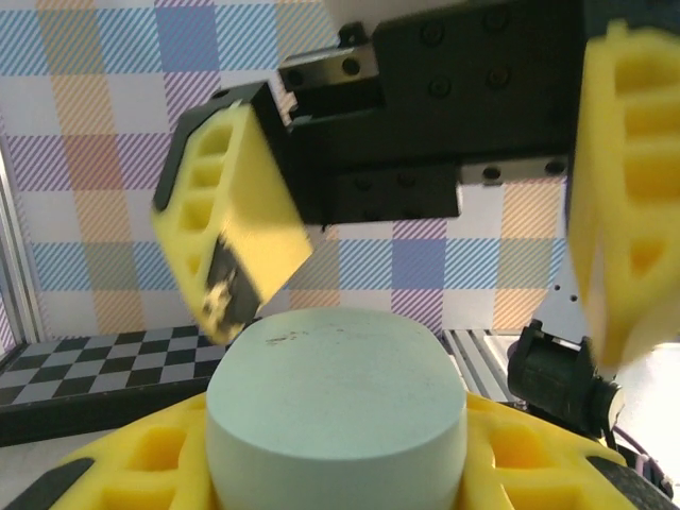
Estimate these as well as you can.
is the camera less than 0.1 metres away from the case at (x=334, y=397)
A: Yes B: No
A

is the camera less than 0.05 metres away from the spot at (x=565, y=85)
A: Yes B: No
B

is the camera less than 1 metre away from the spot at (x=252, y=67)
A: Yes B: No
A

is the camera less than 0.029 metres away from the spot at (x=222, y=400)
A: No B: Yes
A

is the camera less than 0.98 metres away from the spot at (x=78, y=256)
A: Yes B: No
A

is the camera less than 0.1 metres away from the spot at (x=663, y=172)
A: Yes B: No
A

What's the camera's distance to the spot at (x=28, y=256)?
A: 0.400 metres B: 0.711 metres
B

